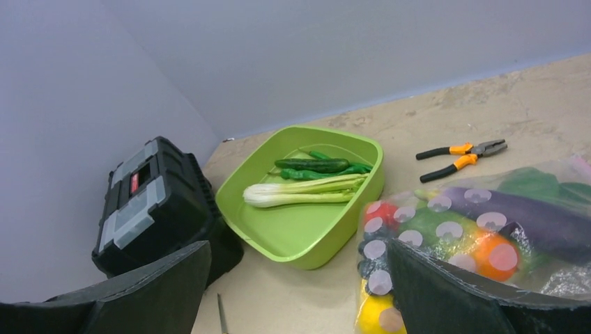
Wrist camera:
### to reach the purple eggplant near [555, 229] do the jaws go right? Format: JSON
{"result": true}

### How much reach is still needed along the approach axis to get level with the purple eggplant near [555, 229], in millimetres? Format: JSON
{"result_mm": 85}

